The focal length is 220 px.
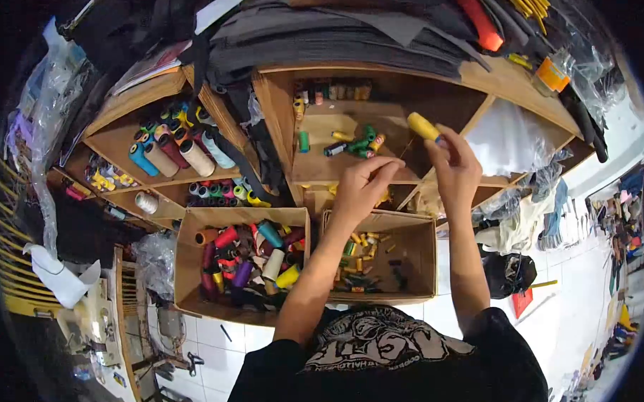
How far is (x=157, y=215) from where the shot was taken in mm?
886

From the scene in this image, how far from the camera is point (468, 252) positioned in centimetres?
27.0

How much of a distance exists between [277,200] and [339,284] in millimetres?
482

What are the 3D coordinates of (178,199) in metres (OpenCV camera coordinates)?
(-0.547, -0.011, 0.701)

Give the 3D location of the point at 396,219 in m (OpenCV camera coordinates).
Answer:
(0.241, 0.058, 0.679)

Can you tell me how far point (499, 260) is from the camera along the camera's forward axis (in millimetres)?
1199

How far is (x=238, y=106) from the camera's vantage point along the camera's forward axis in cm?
31.4

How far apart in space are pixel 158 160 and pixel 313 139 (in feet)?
1.397

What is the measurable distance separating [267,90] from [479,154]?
0.435 m

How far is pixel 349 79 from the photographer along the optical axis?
52.6 cm

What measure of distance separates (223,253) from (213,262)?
0.192 feet

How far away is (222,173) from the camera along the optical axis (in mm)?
505

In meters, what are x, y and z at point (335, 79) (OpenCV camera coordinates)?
(0.036, -0.334, 0.533)

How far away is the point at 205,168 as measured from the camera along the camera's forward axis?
44.8cm

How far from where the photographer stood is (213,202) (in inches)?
27.35

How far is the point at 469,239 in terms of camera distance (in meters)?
0.268
